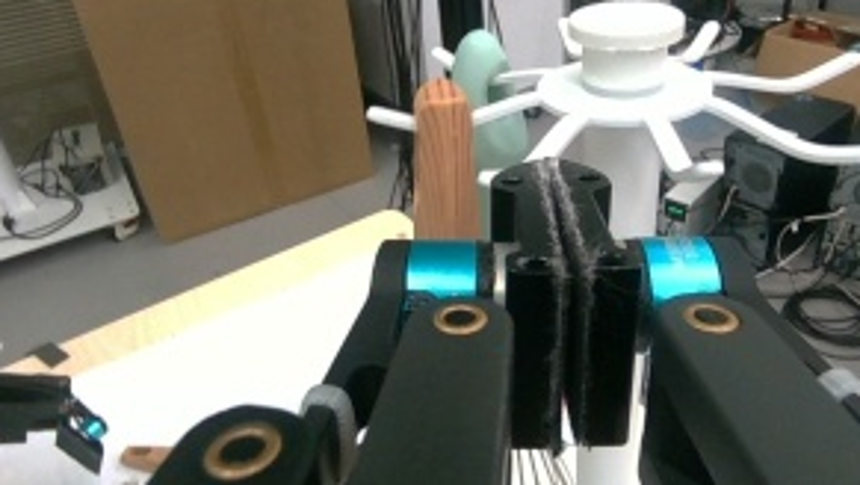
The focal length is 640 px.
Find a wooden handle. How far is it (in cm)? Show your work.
Location: (444, 184)
Opposite edges: (415, 159), (471, 159)
Apparent size = 471 − 415 = 56 px
Physical size ≈ 1.2 cm
Depth = focal length × physical size ÷ apparent size = 640 × 1.2 ÷ 56 = 13.7 cm
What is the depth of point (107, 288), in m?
1.841
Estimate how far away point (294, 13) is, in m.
1.957
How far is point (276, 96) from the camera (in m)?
2.033
